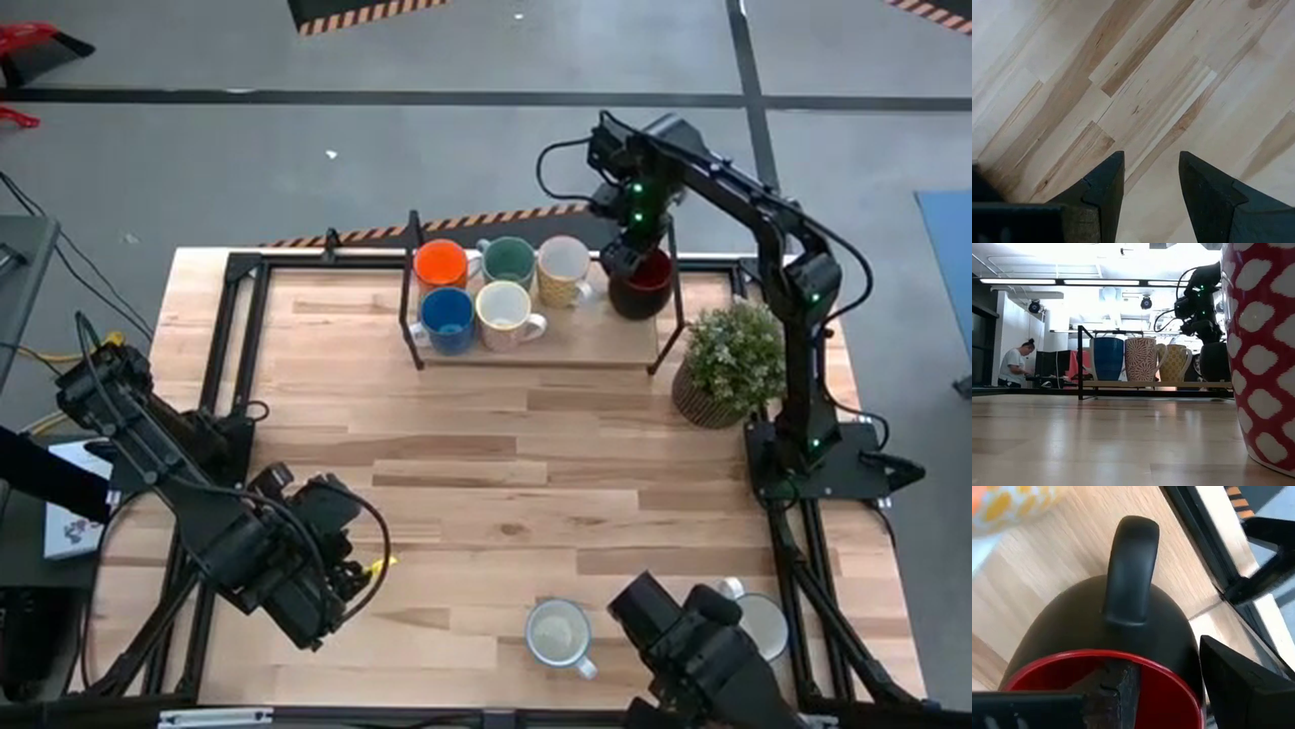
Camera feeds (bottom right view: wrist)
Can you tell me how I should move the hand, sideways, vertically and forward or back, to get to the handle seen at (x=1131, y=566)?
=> 1.9 centimeters to the left; 4.1 centimeters up; 1.0 centimeters back
